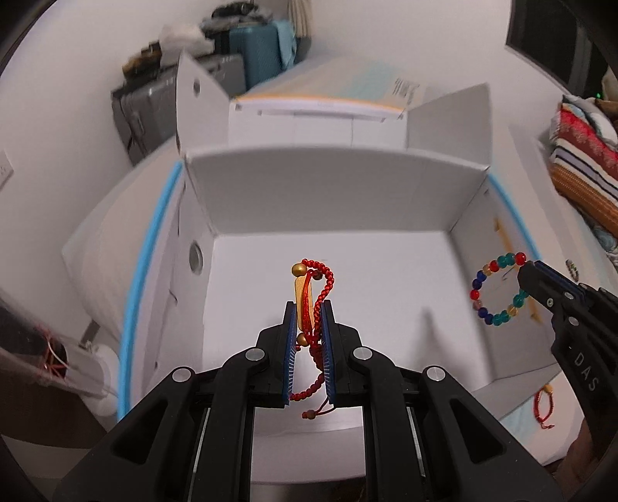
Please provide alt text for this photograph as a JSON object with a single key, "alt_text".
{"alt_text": "A black gripper with a red beaded strand between its jaws above an open white box, with a multicoloured beaded bracelet by another black device at the right."}
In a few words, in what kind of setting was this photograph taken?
An indoor room with white walls
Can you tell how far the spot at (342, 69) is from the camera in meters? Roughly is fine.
0.79
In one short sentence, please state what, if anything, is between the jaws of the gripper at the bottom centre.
A strand of red beads with gold-coloured beads is between the jaws.
